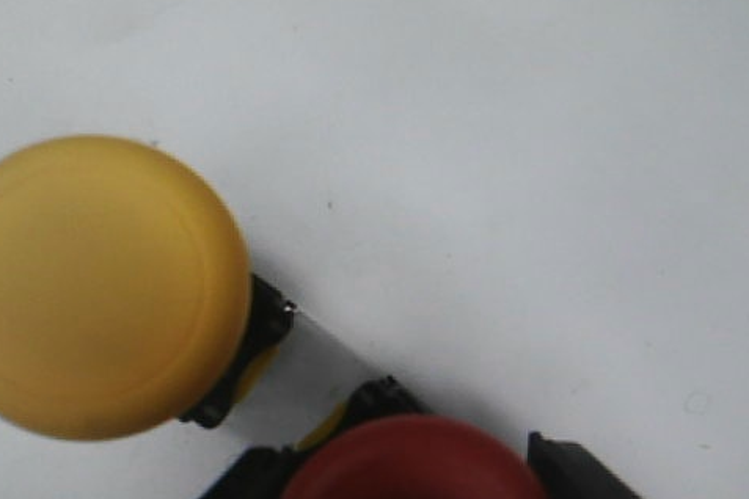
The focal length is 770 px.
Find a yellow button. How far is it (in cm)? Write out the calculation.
Location: (93, 275)
Endpoints: (90, 137), (90, 438)
Span in pixels = 438 - 137 = 301 px
Real span ≈ 3.8 cm
Depth = focal length × real span / span in pixels = 770 × 3.8 / 301 = 9.7 cm
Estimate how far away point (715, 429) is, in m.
0.180
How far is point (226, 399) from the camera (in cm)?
13.2
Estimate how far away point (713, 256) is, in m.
0.183
